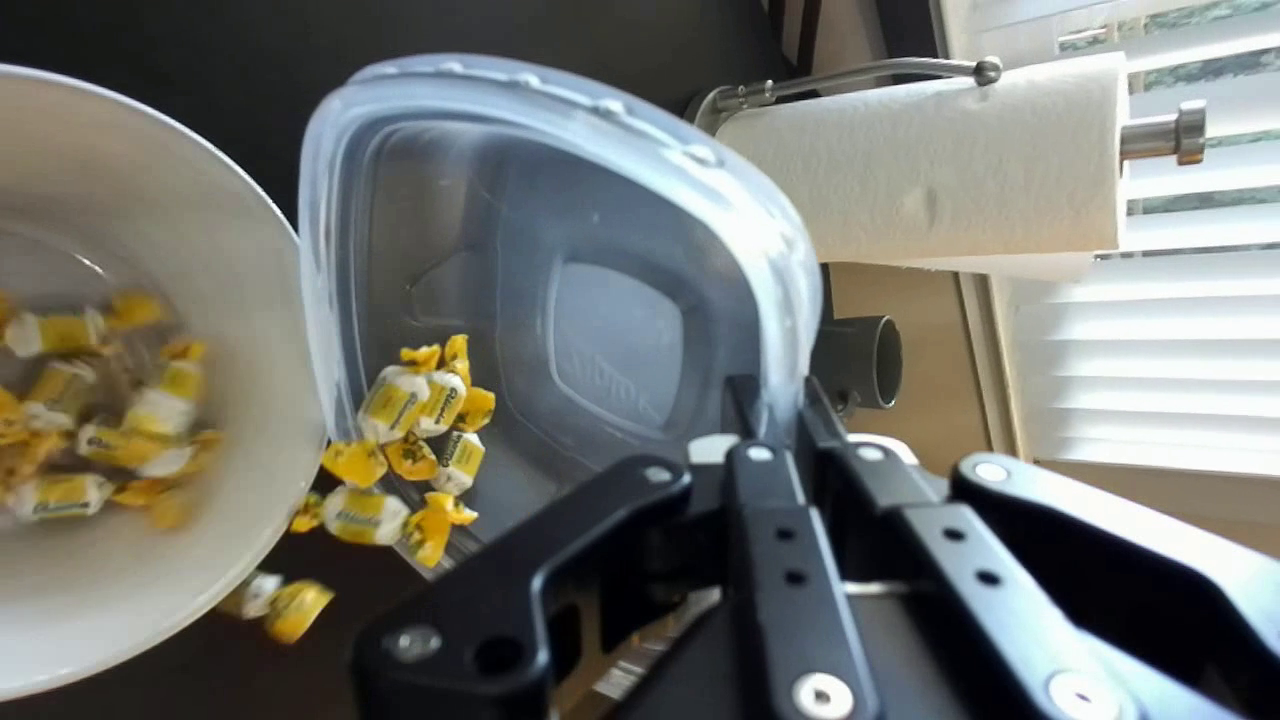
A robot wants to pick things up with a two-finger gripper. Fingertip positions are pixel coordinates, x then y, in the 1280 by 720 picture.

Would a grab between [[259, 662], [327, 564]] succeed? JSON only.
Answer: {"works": true}

